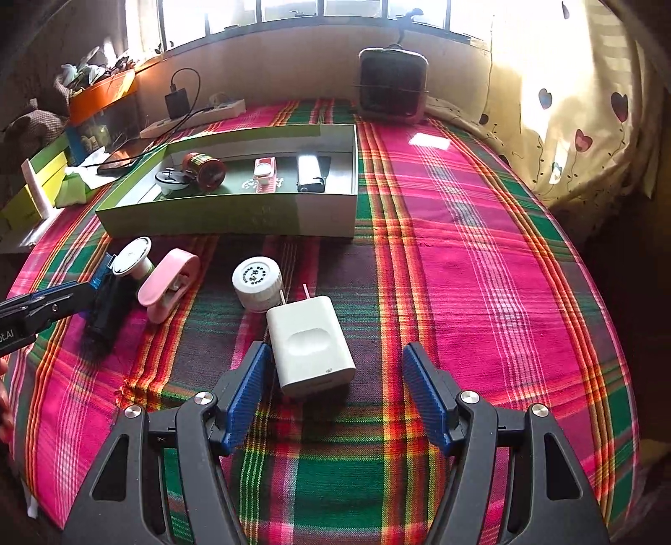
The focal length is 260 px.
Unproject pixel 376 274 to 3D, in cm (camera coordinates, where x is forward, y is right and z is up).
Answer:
(15.8, 2.6, 0.4)

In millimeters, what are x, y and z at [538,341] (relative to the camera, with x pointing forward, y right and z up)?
(124, 131, -39)

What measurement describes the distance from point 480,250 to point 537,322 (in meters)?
0.07

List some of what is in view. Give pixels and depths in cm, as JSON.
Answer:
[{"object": "green box", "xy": [235, 214], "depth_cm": 16.6}, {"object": "white plug adapter", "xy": [308, 344], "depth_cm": 10.8}, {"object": "red can", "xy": [206, 168], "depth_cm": 20.4}, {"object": "small black heater", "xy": [394, 84], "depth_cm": 30.8}, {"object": "lighter", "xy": [310, 172], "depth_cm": 21.5}]

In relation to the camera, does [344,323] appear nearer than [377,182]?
Yes

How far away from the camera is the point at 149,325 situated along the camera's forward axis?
0.13 m

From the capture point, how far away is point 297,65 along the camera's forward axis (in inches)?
16.84

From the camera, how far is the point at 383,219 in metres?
0.19

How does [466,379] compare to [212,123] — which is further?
[212,123]

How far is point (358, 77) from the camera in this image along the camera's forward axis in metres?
0.32

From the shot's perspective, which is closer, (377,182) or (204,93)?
(377,182)

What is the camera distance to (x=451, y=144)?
12.62 inches

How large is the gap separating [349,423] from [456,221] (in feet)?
0.57

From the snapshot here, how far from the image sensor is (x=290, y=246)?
0.569 feet

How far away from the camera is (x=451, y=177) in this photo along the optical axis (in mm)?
246

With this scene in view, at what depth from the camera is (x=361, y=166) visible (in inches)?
9.87

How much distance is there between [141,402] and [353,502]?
0.392ft

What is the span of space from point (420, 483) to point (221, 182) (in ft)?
0.91
